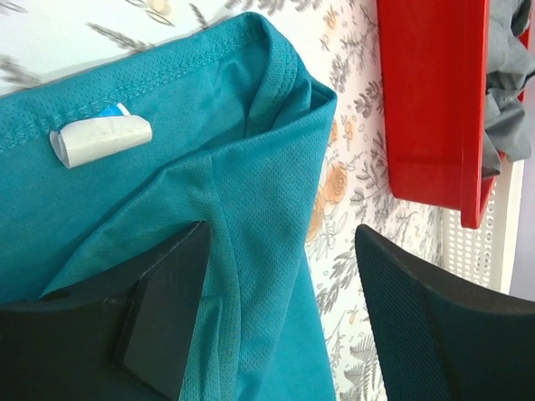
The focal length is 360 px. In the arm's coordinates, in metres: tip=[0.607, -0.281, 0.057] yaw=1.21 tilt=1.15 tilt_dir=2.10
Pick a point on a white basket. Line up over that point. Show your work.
White basket: at (480, 255)
Going straight down, the gripper lands at: (269, 228)
Error right in the image ≈ 0.432 m
Error up in the image ≈ -0.105 m
Image right, in the arm's axes = (cos(yaw), sin(yaw)) = (cos(1.21), sin(1.21)) = (0.353, 0.936)
Image up, in the arm's axes = (-sin(yaw), cos(yaw)) = (-0.936, 0.353)
Move = error right × image right + error up × image up = 0.432 × (0.353, 0.936) + (-0.105) × (-0.936, 0.353) = (0.251, 0.367) m
New position = tip + move = (0.607, -0.281) + (0.251, 0.367) = (0.858, 0.086) m
Length of the move = √(0.251² + 0.367²) = 0.445 m
Already lined up (within 0.02 m)? 0.445 ≥ 0.02, so no
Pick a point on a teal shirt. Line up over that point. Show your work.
Teal shirt: at (236, 110)
Going straight down, the gripper lands at: (269, 228)
Error right in the image ≈ -0.003 m
Error up in the image ≈ 0.050 m
Image right, in the arm's axes = (cos(yaw), sin(yaw)) = (cos(1.21), sin(1.21)) = (0.353, 0.936)
Image up, in the arm's axes = (-sin(yaw), cos(yaw)) = (-0.936, 0.353)
Move = error right × image right + error up × image up = -0.003 × (0.353, 0.936) + 0.050 × (-0.936, 0.353) = (-0.048, 0.015) m
New position = tip + move = (0.607, -0.281) + (-0.048, 0.015) = (0.559, -0.266) m
Length of the move = √((-0.048)² + 0.015²) = 0.050 m
Already lined up (within 0.02 m)? 0.050 ≥ 0.02, so no
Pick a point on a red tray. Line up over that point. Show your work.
Red tray: at (433, 11)
Going straight down, the gripper lands at: (269, 228)
Error right in the image ≈ 0.150 m
Error up in the image ≈ 0.132 m
Image right, in the arm's axes = (cos(yaw), sin(yaw)) = (cos(1.21), sin(1.21)) = (0.353, 0.936)
Image up, in the arm's axes = (-sin(yaw), cos(yaw)) = (-0.936, 0.353)
Move = error right × image right + error up × image up = 0.150 × (0.353, 0.936) + 0.132 × (-0.936, 0.353) = (-0.071, 0.187) m
New position = tip + move = (0.607, -0.281) + (-0.071, 0.187) = (0.536, -0.094) m
Length of the move = √((-0.071)² + 0.187²) = 0.200 m
Already lined up (within 0.02 m)? 0.200 ≥ 0.02, so no
